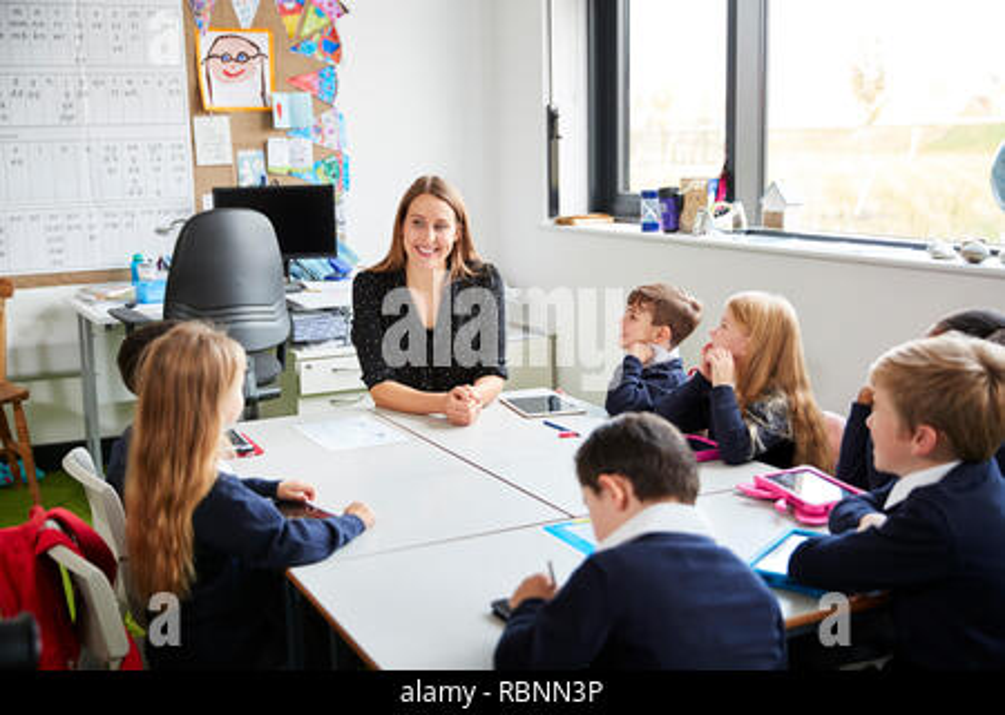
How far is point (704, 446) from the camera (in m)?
2.387
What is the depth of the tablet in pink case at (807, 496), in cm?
203.7
